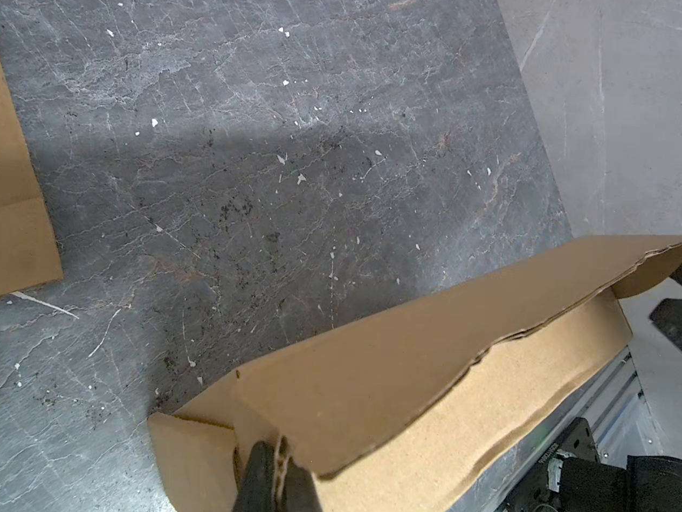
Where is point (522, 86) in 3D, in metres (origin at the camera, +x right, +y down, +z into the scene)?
(0.286, -0.258, 0.655)

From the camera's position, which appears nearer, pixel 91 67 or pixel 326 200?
pixel 91 67

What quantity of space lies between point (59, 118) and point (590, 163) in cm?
75.1

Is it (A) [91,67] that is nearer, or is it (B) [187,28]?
(A) [91,67]

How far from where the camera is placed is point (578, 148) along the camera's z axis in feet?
2.25

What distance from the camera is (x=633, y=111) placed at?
2.076 ft

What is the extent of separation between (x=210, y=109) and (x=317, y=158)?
4.30 inches

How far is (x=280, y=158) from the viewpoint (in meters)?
0.32

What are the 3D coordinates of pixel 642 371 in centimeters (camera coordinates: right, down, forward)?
(49.1, 18.1, 70.6)

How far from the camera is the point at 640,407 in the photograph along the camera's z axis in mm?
684

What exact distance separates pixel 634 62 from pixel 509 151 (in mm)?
220

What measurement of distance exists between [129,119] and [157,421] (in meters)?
0.20

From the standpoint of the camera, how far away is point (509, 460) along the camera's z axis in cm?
45.1

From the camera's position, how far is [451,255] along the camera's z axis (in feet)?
1.49

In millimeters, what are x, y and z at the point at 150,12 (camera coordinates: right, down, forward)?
(-153, -183, 269)

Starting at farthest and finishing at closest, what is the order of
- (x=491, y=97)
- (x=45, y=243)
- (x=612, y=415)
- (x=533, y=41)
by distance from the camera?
(x=533, y=41), (x=612, y=415), (x=491, y=97), (x=45, y=243)

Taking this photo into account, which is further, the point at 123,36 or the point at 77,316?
the point at 123,36

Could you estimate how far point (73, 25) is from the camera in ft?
0.75

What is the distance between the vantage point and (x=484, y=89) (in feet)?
1.89

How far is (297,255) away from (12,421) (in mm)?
221

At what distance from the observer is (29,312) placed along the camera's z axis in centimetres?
18.7

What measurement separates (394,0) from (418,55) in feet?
0.23

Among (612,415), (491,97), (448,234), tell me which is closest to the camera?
(448,234)
